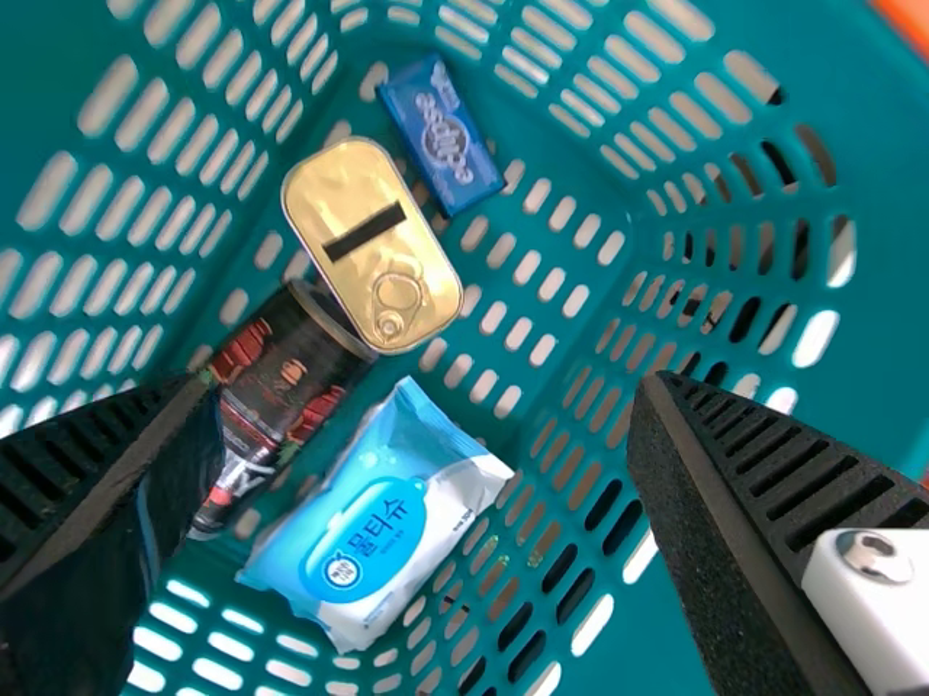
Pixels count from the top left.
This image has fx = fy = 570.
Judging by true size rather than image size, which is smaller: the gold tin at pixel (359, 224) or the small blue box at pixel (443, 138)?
The small blue box.
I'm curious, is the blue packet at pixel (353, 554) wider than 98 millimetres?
No.
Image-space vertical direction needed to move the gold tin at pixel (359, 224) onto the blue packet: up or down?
Down.
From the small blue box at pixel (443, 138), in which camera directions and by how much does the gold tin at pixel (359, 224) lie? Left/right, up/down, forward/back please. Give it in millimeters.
Left 39 millimetres / down 49 millimetres / back 21 millimetres.
